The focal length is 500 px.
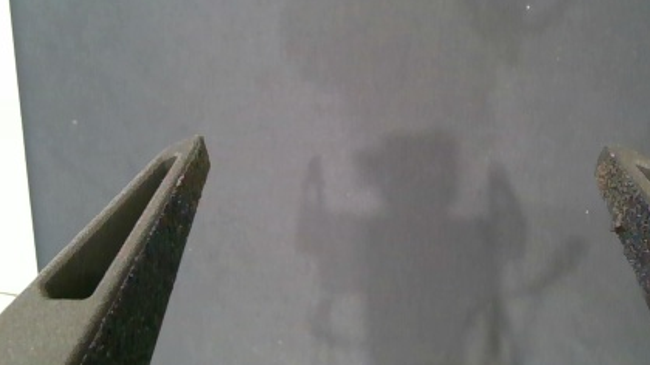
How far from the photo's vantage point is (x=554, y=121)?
0.910 ft

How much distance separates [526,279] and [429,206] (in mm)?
72

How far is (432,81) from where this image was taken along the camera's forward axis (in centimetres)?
28.7

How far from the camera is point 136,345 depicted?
0.088 m

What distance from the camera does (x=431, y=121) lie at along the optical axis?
0.290m

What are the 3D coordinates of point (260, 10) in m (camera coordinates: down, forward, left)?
(-0.103, 0.300, 0.038)

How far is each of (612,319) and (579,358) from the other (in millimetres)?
30

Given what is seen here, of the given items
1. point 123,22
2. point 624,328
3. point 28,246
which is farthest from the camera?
point 28,246

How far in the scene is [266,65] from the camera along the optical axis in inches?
11.94

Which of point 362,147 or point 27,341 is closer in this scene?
point 27,341

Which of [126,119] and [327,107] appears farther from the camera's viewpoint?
[126,119]

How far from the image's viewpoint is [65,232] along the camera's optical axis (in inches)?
13.29

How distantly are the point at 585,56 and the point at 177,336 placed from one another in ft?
0.992

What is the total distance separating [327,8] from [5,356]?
260mm

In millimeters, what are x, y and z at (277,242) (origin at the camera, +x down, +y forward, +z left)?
(37, 315, 28)

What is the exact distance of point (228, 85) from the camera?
309 mm

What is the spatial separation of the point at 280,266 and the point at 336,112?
0.102m

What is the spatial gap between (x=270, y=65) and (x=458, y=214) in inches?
5.64

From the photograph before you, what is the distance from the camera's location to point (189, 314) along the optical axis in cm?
33.0

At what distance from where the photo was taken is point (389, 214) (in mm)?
301

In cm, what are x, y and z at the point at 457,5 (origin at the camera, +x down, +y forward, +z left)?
(-10.2, 28.0, -7.6)

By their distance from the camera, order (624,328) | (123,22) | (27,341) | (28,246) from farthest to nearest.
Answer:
(28,246) > (123,22) > (624,328) > (27,341)

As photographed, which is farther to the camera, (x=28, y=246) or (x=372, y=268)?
(x=28, y=246)
